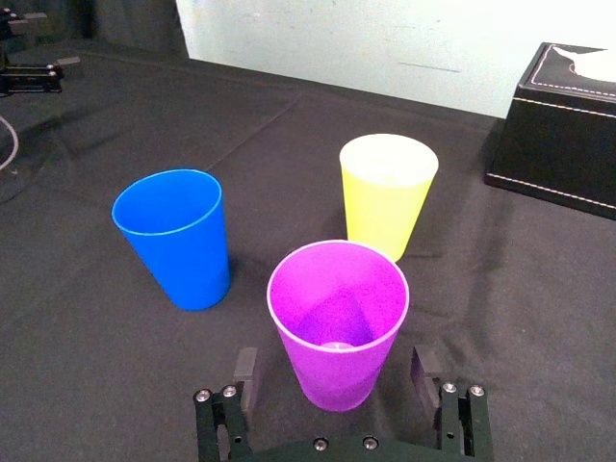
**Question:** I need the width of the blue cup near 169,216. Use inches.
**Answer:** 2 inches

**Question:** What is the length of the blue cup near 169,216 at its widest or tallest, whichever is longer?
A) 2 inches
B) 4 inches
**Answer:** B

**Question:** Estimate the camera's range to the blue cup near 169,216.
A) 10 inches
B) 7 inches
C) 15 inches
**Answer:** A

